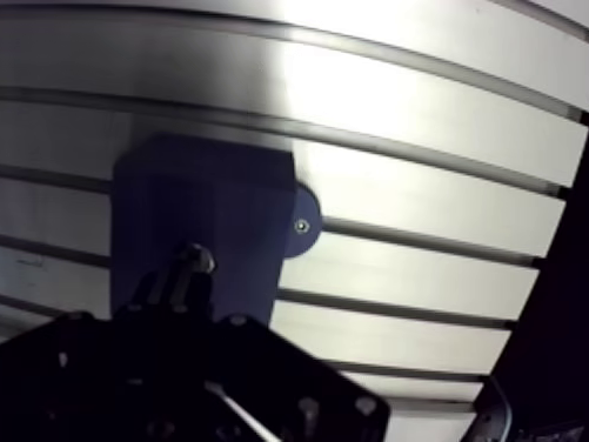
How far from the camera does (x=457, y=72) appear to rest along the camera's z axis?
23.1 cm

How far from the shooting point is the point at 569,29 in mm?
218

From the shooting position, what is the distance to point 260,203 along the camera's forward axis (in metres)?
0.18

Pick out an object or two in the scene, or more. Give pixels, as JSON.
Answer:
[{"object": "screw", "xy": [302, 223]}]

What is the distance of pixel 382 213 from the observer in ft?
0.83

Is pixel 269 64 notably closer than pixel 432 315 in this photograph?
Yes

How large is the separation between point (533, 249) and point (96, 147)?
275 millimetres

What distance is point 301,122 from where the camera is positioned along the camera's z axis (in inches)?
9.45

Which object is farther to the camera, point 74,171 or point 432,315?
point 432,315

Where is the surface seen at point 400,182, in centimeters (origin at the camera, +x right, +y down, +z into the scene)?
(5.9, -2.1, 24.7)

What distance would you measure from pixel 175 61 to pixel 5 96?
114mm

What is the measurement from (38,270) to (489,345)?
317 millimetres

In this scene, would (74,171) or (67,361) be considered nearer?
(67,361)

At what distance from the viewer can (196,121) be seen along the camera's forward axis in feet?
0.77

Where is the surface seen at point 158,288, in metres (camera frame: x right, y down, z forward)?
(-0.046, 0.023, 0.147)

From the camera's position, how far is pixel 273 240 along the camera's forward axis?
0.18m

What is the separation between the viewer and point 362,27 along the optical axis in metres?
0.21

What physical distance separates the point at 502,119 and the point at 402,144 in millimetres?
62
